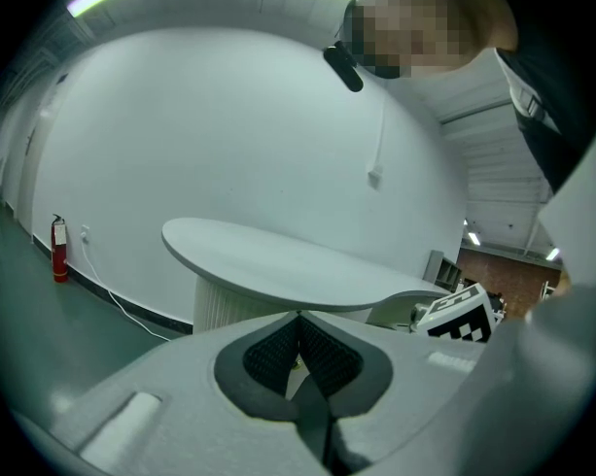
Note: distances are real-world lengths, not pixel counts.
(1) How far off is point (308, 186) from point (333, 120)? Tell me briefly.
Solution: Straight-line distance, point (333, 120) to point (308, 186): 45.6 centimeters.
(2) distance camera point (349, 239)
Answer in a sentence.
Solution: In this image, the depth of point (349, 239) is roughly 85.4 centimeters.
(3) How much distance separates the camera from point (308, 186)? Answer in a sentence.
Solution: From the viewpoint of this photo, point (308, 186) is 74.9 centimeters away.
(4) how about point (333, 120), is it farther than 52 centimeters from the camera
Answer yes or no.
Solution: Yes
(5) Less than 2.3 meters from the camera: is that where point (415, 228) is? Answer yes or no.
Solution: Yes
